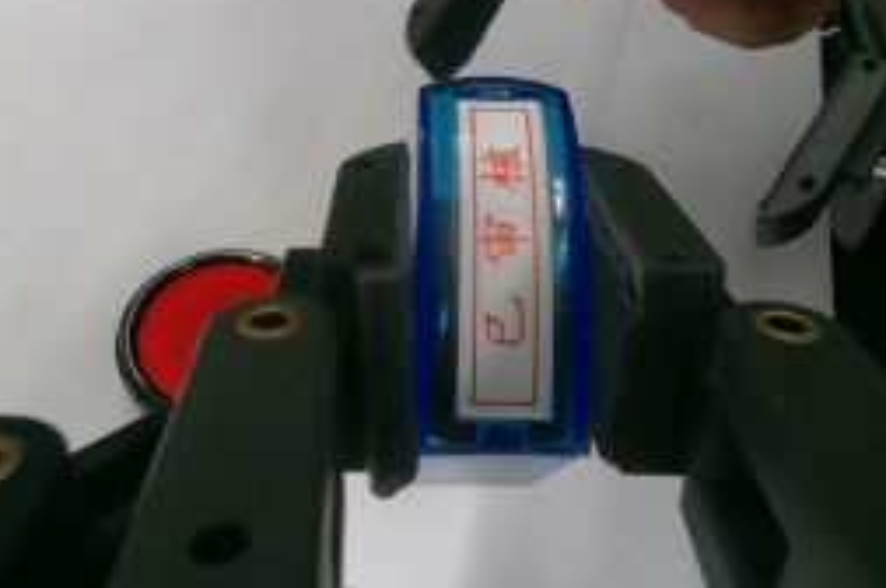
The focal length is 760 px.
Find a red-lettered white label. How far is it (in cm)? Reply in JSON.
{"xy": [502, 383], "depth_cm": 9.8}
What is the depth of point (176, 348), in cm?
24.3
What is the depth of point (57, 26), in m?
0.341
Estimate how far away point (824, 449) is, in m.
0.062
